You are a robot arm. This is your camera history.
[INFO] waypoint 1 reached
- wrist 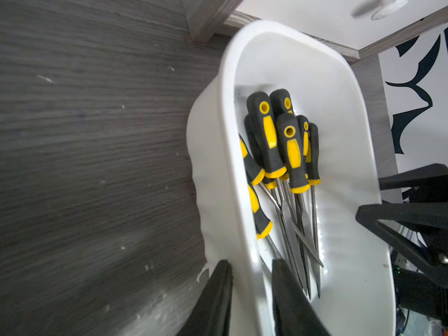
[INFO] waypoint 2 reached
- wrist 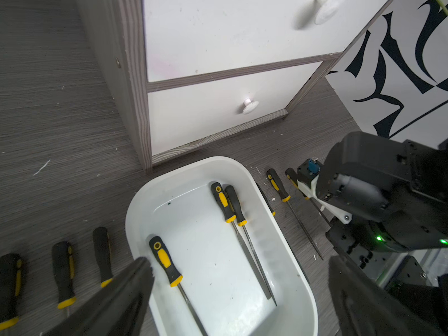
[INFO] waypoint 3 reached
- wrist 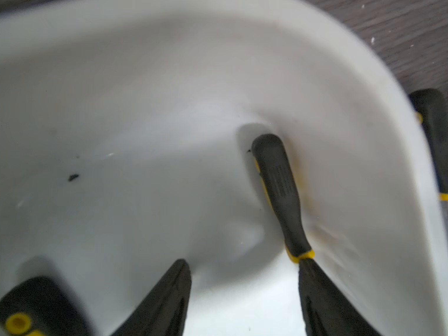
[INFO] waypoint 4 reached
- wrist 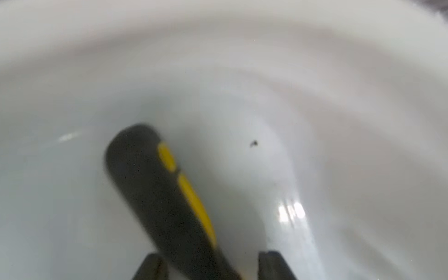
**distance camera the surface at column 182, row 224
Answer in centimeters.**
approximately 8.2 centimeters

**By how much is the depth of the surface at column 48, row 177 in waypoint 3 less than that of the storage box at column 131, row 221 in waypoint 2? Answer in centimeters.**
12.2 centimeters

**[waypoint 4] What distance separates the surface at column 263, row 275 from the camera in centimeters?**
approximately 9.0 centimeters

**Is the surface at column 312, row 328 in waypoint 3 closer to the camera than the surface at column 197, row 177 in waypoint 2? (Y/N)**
Y

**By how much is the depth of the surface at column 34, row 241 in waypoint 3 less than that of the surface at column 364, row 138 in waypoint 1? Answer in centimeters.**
7.2 centimeters

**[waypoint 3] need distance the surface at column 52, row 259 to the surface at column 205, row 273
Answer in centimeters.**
approximately 6.4 centimeters

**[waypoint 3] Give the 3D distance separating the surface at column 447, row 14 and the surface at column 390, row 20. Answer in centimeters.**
approximately 3.6 centimeters

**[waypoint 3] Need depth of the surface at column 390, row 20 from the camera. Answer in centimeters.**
approximately 9.1 centimeters

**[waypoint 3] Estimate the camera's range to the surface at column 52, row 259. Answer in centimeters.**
approximately 9.1 centimeters

